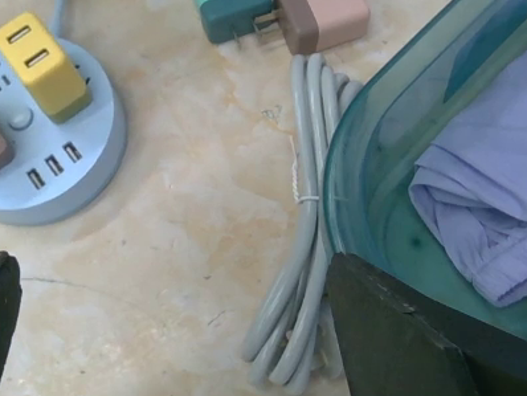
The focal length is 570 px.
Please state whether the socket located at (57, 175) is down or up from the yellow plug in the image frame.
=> down
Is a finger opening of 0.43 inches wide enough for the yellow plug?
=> No
